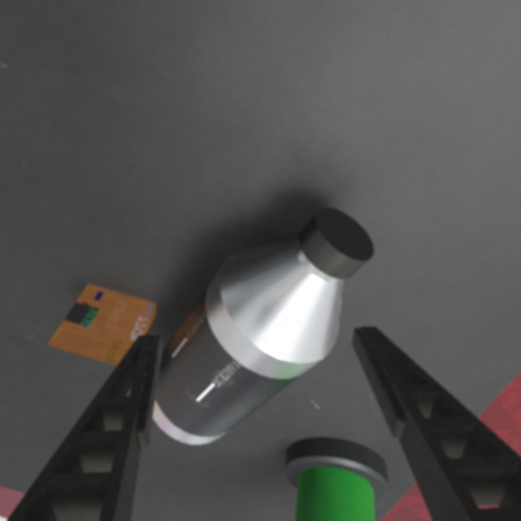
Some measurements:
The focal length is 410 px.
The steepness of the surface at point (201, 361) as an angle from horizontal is 37°.
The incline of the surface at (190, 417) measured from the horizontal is 8°.
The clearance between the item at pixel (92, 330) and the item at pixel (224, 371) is 1.5 cm.
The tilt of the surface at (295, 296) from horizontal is 35°.
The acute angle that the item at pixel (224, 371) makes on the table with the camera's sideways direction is 61°.
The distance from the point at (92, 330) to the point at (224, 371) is 10.5 cm.
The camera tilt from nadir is 42°.
